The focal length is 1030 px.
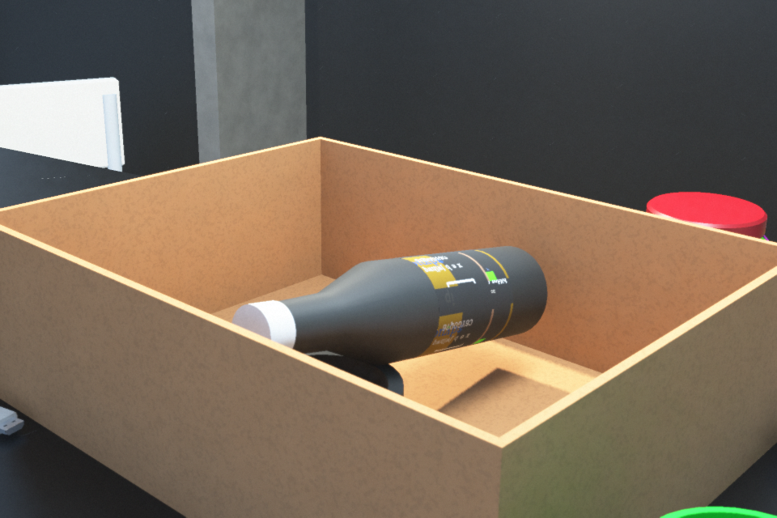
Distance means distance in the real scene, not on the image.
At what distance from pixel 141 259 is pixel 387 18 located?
2907mm

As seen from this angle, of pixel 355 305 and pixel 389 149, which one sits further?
pixel 389 149

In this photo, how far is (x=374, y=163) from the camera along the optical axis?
31.26 inches

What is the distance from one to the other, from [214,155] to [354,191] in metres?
1.753

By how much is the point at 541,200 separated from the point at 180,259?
0.264 metres

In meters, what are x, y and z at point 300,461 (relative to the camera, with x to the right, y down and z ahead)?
(-0.039, 0.091, 0.458)

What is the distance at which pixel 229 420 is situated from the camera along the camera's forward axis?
48.8 centimetres

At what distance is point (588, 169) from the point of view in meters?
3.482

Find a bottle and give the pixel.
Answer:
(409, 306)

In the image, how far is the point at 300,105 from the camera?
274.8cm

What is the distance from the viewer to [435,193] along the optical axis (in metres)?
0.760

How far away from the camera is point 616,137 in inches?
134.72

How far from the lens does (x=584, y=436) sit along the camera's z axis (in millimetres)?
423

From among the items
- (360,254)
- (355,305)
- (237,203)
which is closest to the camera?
(355,305)

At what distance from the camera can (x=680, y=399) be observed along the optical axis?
19.28 inches

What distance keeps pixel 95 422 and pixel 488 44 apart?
3.015 m

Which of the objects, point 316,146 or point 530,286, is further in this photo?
point 316,146

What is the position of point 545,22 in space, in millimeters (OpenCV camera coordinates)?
(516, -776, 3364)
